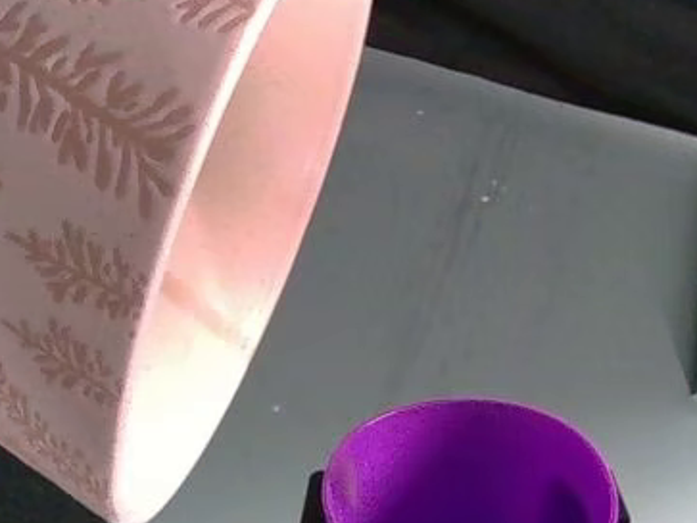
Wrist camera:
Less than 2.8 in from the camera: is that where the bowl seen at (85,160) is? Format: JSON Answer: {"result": false}
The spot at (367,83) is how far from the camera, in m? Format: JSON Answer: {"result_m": 0.940}
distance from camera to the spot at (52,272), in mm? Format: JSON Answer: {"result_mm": 104}
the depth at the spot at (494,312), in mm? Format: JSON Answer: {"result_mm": 841}
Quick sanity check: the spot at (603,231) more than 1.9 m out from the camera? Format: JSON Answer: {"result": false}
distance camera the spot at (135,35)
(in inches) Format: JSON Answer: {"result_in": 4.0}
